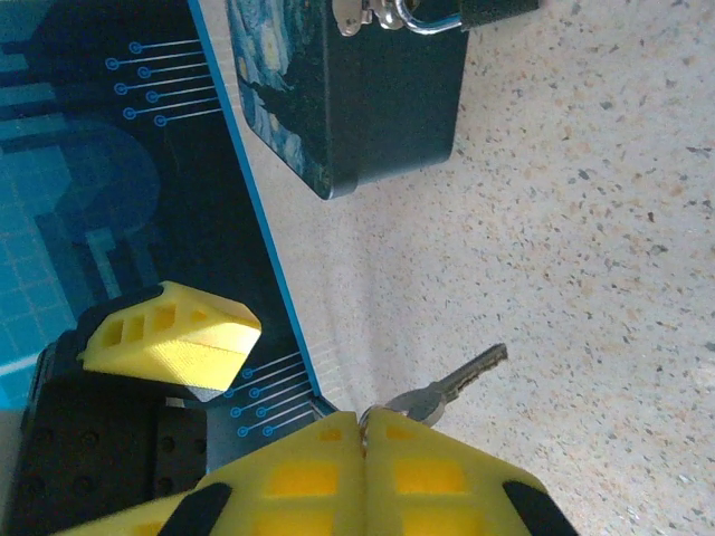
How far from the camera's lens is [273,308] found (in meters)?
0.76

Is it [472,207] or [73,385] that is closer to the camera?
[73,385]

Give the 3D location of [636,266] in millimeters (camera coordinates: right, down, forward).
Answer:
(104, -2, 162)

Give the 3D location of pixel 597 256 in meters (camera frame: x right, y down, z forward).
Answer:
(0.096, -0.007, 0.176)

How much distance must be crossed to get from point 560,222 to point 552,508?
0.499ft

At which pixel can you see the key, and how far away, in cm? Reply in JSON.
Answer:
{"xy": [453, 385], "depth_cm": 10.8}

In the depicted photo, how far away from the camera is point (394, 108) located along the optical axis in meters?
0.20

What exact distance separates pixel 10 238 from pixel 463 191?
2.146 feet

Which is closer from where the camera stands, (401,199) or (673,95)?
(673,95)

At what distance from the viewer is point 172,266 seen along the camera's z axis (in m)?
0.69

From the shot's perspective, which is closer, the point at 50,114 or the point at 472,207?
the point at 472,207

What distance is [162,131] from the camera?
0.68 m

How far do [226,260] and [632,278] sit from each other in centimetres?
64.4

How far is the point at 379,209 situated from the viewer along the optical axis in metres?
0.33

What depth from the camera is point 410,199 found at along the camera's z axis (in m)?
0.28

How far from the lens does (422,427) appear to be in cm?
8.2

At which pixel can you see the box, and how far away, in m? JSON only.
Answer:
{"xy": [358, 101], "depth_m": 0.184}

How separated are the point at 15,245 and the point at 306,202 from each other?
0.45 metres

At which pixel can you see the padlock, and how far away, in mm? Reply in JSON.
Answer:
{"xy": [435, 20], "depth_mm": 169}

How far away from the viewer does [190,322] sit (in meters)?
0.14
